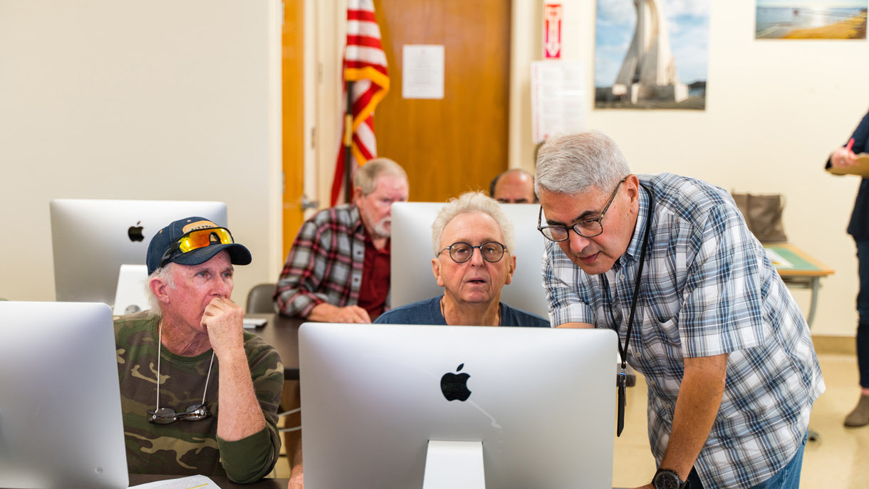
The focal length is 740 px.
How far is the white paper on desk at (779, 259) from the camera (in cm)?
391.2
